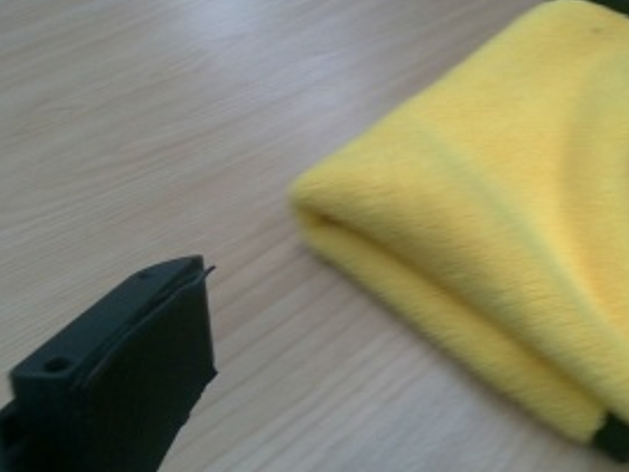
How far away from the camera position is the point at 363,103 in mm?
249

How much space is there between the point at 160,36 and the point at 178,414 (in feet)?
0.948

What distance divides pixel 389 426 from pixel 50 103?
0.248 meters

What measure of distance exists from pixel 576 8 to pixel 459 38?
71mm

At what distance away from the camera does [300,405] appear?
155mm

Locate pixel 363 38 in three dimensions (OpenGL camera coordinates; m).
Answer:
(0.029, 0.112, -0.290)

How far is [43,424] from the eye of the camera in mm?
63

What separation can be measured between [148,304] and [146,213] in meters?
0.151

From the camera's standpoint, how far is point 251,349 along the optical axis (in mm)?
171

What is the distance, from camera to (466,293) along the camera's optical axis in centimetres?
15.0

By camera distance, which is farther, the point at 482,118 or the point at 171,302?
the point at 482,118

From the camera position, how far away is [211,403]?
6.33 inches

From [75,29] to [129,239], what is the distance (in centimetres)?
20.0

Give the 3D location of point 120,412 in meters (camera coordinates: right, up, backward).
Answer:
(-0.025, -0.023, -0.069)

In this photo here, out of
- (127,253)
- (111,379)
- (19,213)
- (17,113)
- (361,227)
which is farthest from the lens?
(17,113)

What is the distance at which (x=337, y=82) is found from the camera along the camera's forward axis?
0.264 m

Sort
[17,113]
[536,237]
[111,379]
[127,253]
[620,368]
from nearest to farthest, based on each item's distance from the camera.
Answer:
1. [111,379]
2. [620,368]
3. [536,237]
4. [127,253]
5. [17,113]

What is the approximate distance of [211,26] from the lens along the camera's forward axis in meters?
0.321

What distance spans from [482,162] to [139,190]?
14.7 centimetres

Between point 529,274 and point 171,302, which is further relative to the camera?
point 529,274

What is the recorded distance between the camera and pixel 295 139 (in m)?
0.240

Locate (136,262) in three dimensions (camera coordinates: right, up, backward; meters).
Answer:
(-0.067, -0.010, -0.204)

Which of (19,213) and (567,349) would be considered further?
(19,213)
